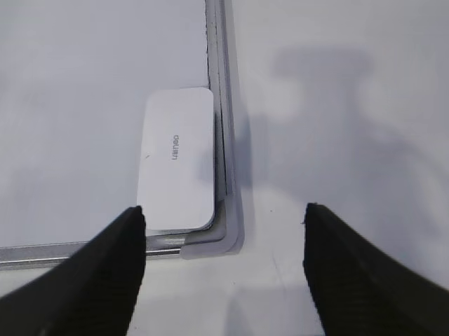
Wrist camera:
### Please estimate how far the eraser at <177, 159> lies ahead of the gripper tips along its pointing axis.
6.3in

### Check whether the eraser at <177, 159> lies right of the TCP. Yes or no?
no

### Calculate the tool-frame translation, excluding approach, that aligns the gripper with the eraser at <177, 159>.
left by 1.4in and down by 1.9in

